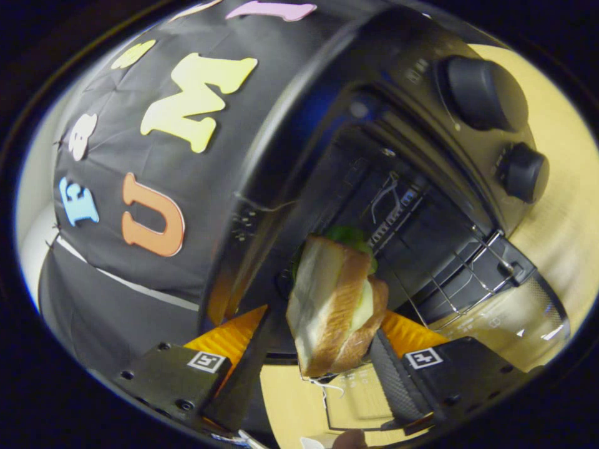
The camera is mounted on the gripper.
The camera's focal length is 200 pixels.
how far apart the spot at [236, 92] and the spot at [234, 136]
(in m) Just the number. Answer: 0.159
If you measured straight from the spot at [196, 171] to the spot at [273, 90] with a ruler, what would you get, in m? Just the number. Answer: 0.337
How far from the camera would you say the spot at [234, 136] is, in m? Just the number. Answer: 0.475
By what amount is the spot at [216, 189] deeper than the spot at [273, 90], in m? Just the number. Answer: 0.115
